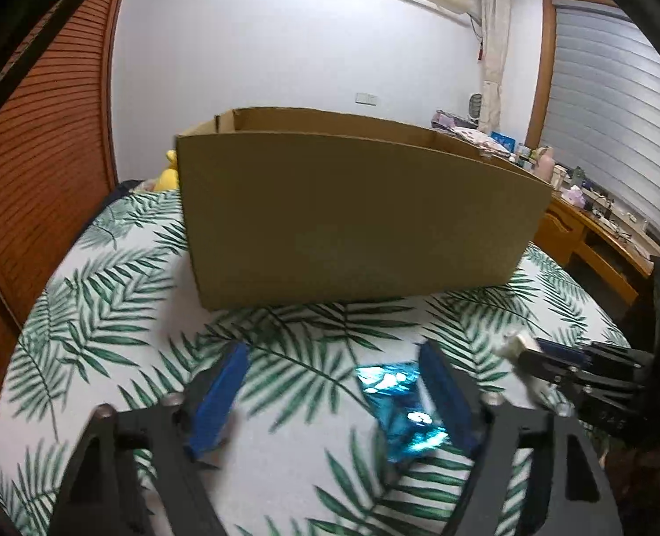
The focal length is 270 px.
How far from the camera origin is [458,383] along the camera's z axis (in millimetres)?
78

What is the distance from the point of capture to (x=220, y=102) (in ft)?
4.974

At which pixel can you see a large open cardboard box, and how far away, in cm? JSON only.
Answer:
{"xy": [360, 218], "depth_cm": 16.2}

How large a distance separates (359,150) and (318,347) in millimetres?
123

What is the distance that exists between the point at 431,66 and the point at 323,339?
94.97 inches

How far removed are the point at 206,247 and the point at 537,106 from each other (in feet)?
7.275

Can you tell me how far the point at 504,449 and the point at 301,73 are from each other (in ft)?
6.816

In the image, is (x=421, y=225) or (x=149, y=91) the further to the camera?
(x=149, y=91)

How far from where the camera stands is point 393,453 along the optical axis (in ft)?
0.359

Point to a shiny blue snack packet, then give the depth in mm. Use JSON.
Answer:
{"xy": [399, 409], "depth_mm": 130}

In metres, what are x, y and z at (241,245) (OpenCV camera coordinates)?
(-0.053, -0.014, 0.156)

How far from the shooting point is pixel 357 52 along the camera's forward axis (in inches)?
59.32

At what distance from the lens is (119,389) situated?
115 mm

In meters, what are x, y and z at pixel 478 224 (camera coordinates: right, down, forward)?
(0.117, -0.035, 0.188)

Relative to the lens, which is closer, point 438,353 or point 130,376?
point 438,353

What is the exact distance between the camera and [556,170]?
1115 millimetres

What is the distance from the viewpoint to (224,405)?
0.081 metres

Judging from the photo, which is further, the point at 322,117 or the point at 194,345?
the point at 322,117

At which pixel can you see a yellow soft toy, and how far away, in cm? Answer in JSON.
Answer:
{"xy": [168, 176], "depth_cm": 72.2}

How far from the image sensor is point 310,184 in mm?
141
